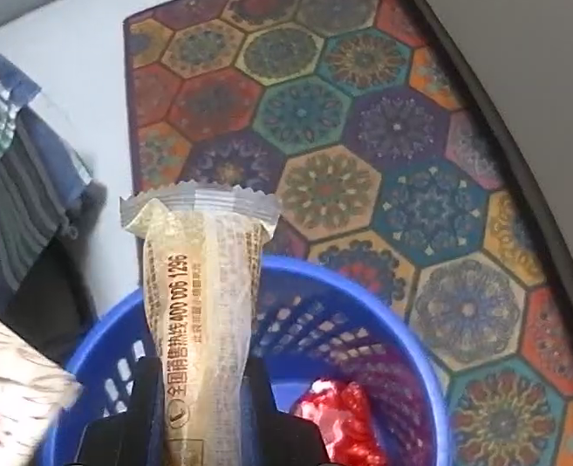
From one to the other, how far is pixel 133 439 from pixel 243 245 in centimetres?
5.7

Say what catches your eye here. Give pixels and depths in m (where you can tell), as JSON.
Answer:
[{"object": "yellow snack wrapper", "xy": [202, 324], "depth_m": 0.117}, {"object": "colourful hexagon-patterned rug", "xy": [377, 130], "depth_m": 0.702}, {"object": "basket", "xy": [420, 402]}, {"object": "crumpled red wrapper", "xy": [337, 428], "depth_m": 0.405}]

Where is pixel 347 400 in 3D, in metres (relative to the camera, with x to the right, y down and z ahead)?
(0.051, 0.130, 0.410)

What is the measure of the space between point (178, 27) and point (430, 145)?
484 mm

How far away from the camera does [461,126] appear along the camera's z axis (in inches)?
26.84

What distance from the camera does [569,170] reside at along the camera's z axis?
0.434 metres

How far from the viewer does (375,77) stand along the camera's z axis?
745mm

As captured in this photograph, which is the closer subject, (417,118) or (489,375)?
(489,375)

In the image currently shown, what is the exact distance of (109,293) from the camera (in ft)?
2.116

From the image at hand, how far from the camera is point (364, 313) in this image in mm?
324

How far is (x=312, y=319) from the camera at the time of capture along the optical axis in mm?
364

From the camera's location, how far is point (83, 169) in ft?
2.163

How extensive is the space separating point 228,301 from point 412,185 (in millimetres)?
562

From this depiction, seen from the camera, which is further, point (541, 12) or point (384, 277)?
point (384, 277)

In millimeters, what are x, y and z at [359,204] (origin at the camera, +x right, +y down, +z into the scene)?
(89, -34, 651)

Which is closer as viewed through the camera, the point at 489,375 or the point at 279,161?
the point at 489,375

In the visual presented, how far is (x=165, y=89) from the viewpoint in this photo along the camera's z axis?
2.631 feet

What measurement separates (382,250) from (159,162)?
0.331 metres
